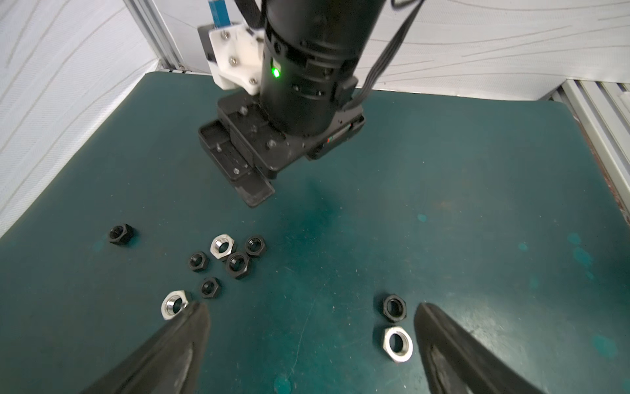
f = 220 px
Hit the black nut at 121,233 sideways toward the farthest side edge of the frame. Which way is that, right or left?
right
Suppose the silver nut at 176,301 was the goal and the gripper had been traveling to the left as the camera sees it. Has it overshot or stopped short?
stopped short
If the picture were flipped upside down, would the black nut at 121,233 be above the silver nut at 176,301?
no
